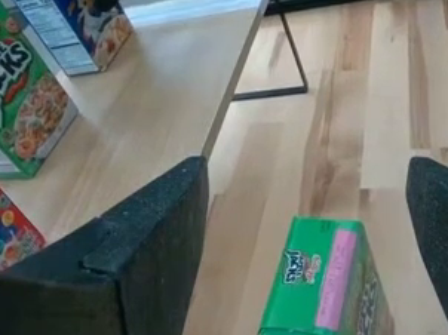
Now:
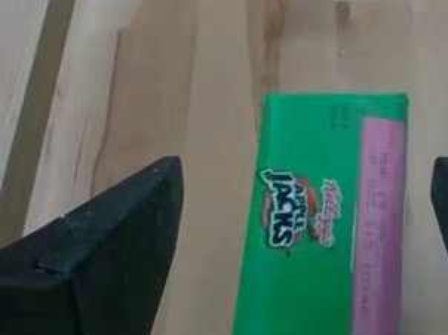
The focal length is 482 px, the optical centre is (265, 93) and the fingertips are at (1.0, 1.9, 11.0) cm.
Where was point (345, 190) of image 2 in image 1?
[323, 260]
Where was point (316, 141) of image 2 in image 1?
[312, 237]
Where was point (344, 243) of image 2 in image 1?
[318, 283]
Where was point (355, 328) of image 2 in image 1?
[317, 319]
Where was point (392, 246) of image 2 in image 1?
[341, 286]
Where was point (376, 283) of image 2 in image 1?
[330, 301]
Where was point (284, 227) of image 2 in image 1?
[291, 275]
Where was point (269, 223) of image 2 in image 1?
[285, 272]
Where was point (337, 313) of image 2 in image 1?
[310, 312]
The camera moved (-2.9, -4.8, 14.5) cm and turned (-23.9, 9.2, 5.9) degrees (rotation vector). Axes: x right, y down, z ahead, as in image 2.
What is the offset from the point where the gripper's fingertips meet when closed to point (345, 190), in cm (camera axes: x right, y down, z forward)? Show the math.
Match in image 1: (323, 260)
Lens distortion: small
Corrected for the turn = (323, 260) rotated by (23.9, -9.2, -5.9) degrees = (249, 50)
Parallax in y = 50 - 190 = -140 px
Pixels from centre = 50 - 93 = -43 px
Depth = (focal length × move down - pixels from centre × move ahead) / parallax = (482 × (-4.8) - (-43) × 14.5) / (-140) = (-2313.6 - (-623.5)) / (-140) = -1690.1 / (-140) = 12.1 cm
Right of the camera = (x - centre x) × depth / focal length = (345 - 265) × 12.1 / 482 = 2.0 cm
Down from the camera = (y - centre y) × depth / focal length = (190 - 93) × 12.1 / 482 = 2.4 cm
From the fingertips = (right, down, depth) - fingertips = (2.0, 2.4, 12.1) - (1.0, 1.9, 11.0) = (1.0, 0.5, 1.1) cm
Between the fingers? maybe
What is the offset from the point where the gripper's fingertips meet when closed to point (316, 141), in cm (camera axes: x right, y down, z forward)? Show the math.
Match in image 1: (312, 237)
Lens distortion: small
Corrected for the turn = (312, 237) rotated by (23.9, -9.2, -5.9) degrees = (237, 30)
Parallax in y = 30 - 141 = -111 px
Pixels from centre = 30 - 93 = -63 px
Depth = (focal length × move down - pixels from centre × move ahead) / parallax = (482 × (-4.8) - (-63) × 14.5) / (-111) = (-2313.6 - (-913.5)) / (-111) = -1400.1 / (-111) = 12.6 cm
Right of the camera = (x - centre x) × depth / focal length = (316 - 265) × 12.6 / 482 = 1.3 cm
Down from the camera = (y - centre y) × depth / focal length = (141 - 93) × 12.6 / 482 = 1.3 cm
From the fingertips = (right, down, depth) - fingertips = (1.3, 1.3, 12.6) - (1.0, 1.9, 11.0) = (0.3, -0.6, 1.6) cm
Between the fingers? no
